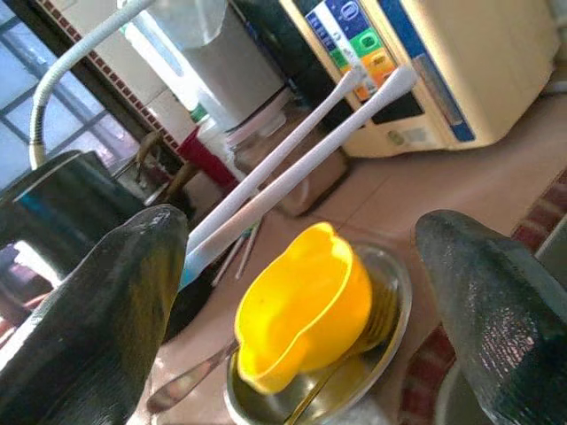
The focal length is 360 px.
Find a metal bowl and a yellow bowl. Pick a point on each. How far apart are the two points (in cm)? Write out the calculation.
Metal bowl: at (249, 406), depth ≈ 24.7 cm
Yellow bowl: at (304, 310), depth ≈ 29.9 cm
Offset in the image plane ≈ 6.7 cm
Depth offset = 29.9 − 24.7 = 5.2 cm
Distance = √(offset in the image plane² + depth offset²) = √(6.7² + 5.2²) = 8.5 cm
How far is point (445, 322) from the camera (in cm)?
8.3
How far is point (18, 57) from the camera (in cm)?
85.1
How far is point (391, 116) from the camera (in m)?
0.356
